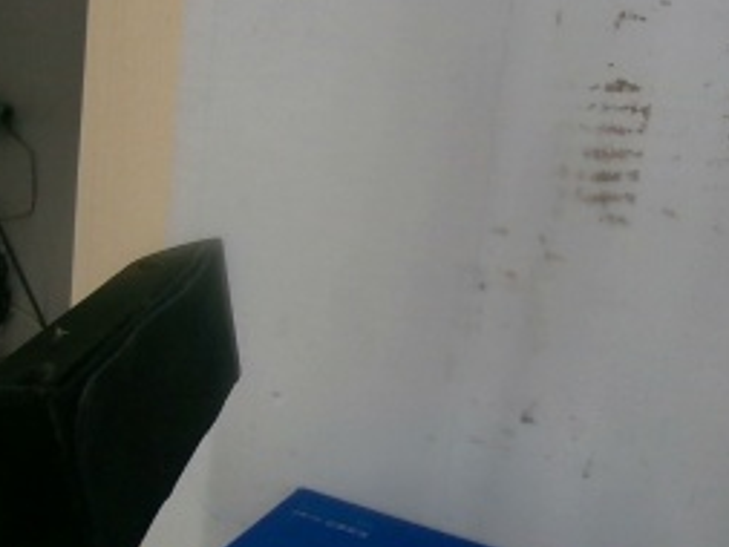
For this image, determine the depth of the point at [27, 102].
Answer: 139.6 cm.
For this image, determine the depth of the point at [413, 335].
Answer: 35.5 cm.
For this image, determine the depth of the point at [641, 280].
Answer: 30.0 cm.
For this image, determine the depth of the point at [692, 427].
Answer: 29.8 cm.
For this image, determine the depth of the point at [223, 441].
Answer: 41.8 cm.
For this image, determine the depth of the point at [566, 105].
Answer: 30.3 cm.
